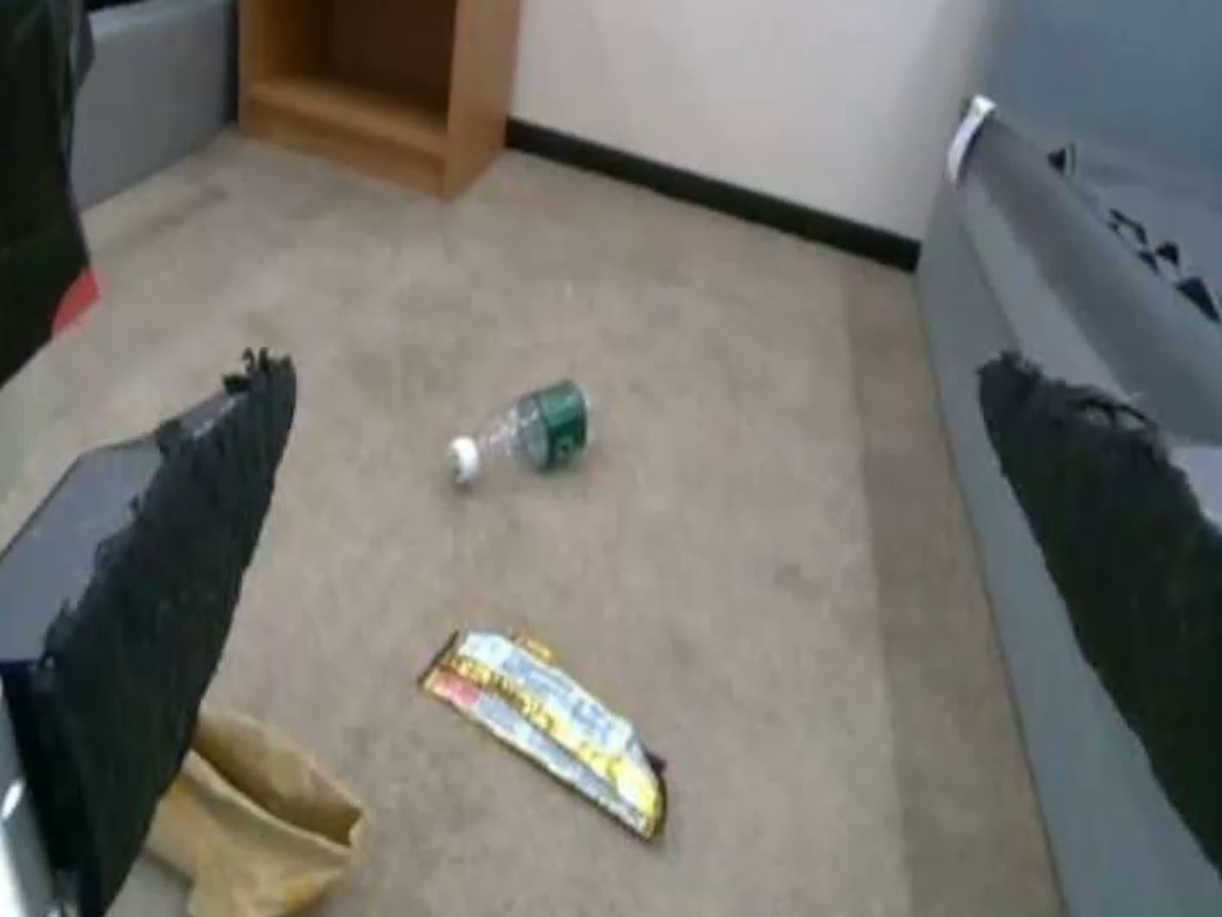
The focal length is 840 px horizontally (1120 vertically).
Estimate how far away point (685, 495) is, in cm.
92.1
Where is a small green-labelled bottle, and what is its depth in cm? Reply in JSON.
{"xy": [539, 428], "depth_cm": 86.9}
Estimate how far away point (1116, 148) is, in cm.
101.2
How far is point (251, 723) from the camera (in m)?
0.53
